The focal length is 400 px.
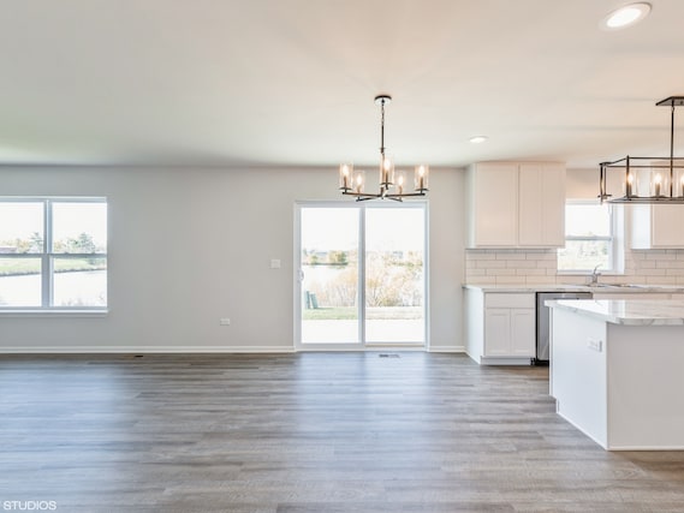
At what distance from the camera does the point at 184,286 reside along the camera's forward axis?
206 inches

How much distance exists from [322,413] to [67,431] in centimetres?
186

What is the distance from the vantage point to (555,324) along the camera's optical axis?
10.9ft

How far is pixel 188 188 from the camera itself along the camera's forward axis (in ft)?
17.2

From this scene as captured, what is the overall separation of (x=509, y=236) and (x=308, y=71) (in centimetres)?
348

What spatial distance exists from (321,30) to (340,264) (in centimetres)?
359

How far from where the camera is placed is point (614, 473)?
7.67 ft

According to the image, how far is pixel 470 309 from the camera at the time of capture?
5.09 meters

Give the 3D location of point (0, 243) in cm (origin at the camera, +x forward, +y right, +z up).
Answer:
(528, -448, 17)

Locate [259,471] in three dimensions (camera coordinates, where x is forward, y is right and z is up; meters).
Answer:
(2.39, -0.49, -1.28)

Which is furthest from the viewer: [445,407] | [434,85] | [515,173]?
[515,173]

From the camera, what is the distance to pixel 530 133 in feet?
12.3

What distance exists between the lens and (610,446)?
8.58 ft

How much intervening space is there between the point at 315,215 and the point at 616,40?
3.79 m

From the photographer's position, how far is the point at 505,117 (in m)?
3.30

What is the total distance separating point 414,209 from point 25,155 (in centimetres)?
468

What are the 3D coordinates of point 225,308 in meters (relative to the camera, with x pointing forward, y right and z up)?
(5.26, -1.53, -0.68)

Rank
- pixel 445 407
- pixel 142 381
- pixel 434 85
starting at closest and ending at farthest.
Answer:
pixel 434 85, pixel 445 407, pixel 142 381

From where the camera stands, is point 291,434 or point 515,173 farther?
point 515,173

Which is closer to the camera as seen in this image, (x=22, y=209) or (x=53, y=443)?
(x=53, y=443)

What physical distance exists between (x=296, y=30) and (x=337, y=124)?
1.48m

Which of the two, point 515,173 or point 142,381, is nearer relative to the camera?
point 142,381

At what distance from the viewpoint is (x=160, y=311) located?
17.2 ft
